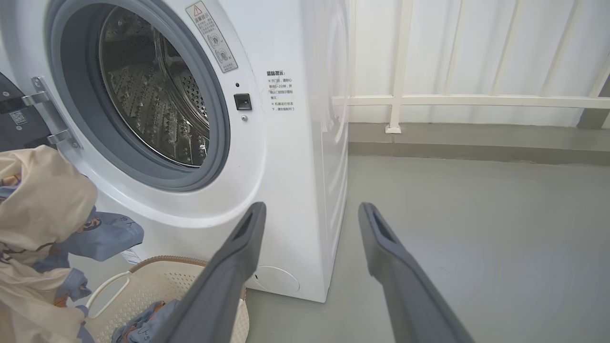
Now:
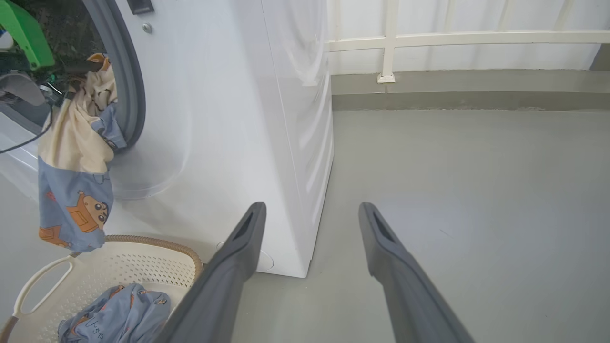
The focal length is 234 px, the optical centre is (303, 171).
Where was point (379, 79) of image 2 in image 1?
[387, 130]
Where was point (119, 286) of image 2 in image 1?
[161, 301]
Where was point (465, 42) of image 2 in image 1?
[463, 103]
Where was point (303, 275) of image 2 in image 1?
[323, 300]
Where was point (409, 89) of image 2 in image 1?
[413, 140]
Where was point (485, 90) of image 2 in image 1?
[481, 144]
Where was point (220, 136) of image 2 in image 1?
[281, 186]
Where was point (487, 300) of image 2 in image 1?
[480, 329]
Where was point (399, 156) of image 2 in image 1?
[405, 200]
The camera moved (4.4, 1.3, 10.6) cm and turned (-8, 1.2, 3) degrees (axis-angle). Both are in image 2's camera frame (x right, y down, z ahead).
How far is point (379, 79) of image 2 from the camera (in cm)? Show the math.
Match in image 1: (387, 130)
Lens distortion: small
Without the rotation = (387, 130) rotated by (8, -1.2, -3) degrees = (381, 91)
Shift in y = 91 - 79 = 12 px
Pixels from centre = 91 - 171 = -80 px
Depth = (focal length * move down - pixels from centre * move ahead) / shift = (234 * 1.3 - (-80) * 10.6) / 12 = (304.2 - (-848)) / 12 = 1152.2 / 12 = 96.0 cm
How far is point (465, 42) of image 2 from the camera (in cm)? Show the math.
Match in image 1: (463, 103)
Lens distortion: too large to triangulate
Depth by eye ≈ 80.7 cm
